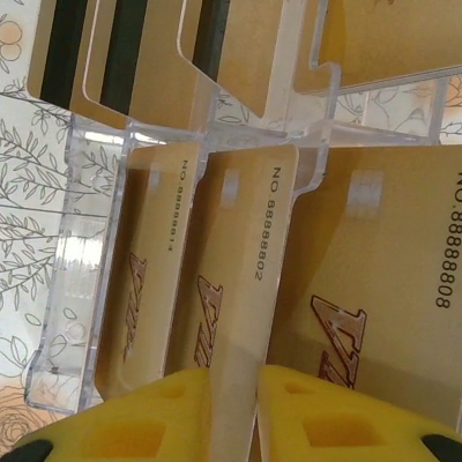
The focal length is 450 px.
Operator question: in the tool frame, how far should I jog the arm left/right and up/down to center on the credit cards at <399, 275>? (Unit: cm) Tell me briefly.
It's 3.2 centimetres right and 2.4 centimetres up.
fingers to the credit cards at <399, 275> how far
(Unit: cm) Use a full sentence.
The straight-line distance between the gripper tips and the credit cards at <399, 275> is 4.1 centimetres.
